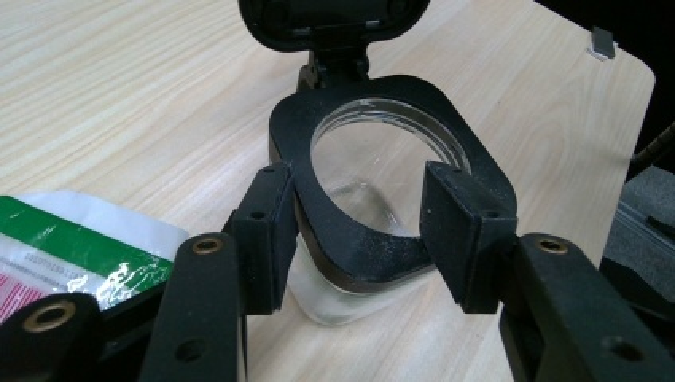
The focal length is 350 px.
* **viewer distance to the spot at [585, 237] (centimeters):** 22.4
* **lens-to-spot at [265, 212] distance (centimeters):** 7.3
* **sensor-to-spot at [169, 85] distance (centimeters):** 22.2
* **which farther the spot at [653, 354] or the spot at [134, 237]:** spot at [134, 237]
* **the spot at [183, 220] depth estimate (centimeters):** 17.9
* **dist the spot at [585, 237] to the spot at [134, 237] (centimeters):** 25.5
